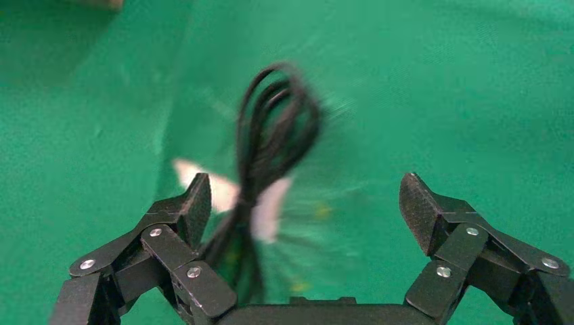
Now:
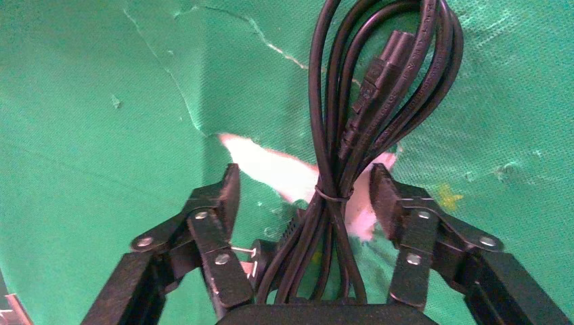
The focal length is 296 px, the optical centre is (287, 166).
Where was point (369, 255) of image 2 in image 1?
[278, 252]
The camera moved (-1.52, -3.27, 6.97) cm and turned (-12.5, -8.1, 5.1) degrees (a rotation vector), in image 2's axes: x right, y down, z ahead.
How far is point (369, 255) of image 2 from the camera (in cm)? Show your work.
Same point in image 1: (278, 252)
Lens distortion: small
Corrected for the turn = (278, 252) rotated by (12.5, 8.1, -5.1) degrees = (324, 184)
Disparity in y = 184 - 255 = -71 px
Pixels from centre = 184 - 166 = 18 px
Depth = (focal length * move down - pixels from centre * move ahead) / disparity = (296 * (-3.27) - 18 * 6.97) / (-71) = (-967.92 - 125.46) / (-71) = -1093.38 / (-71) = 15.4 cm
